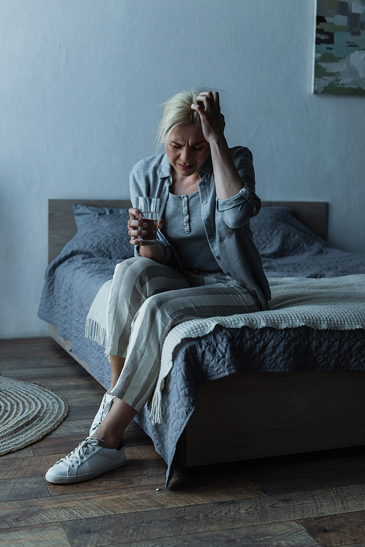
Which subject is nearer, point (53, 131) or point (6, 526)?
point (6, 526)

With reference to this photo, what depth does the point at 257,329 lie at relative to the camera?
4.67 feet

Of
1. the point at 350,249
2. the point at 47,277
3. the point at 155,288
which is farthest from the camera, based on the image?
the point at 350,249

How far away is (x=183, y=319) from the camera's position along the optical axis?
1431 millimetres

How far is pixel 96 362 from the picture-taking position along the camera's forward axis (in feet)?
6.63

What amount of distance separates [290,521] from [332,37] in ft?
10.3

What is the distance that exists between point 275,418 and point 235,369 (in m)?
0.24

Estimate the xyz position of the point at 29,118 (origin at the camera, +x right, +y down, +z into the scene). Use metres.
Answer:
(-0.84, -0.85, 3.01)

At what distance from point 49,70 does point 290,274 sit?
68.8 inches

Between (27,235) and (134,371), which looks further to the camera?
(27,235)

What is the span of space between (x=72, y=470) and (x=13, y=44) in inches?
95.6

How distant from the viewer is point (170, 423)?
1354mm

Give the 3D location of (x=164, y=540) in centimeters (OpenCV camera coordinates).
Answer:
(-4, 55, 112)

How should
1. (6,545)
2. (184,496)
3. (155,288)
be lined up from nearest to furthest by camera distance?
(6,545) → (184,496) → (155,288)

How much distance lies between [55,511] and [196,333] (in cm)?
52

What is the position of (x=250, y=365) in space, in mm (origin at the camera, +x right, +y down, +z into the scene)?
(175, 236, 1403)

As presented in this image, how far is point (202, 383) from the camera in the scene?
1.35 m

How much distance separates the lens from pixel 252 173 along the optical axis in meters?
1.61

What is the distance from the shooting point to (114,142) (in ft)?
10.4

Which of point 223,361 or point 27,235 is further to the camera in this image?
point 27,235

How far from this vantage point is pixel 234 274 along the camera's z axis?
1636 millimetres

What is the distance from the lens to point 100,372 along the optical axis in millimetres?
1970

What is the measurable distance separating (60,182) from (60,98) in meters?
0.47
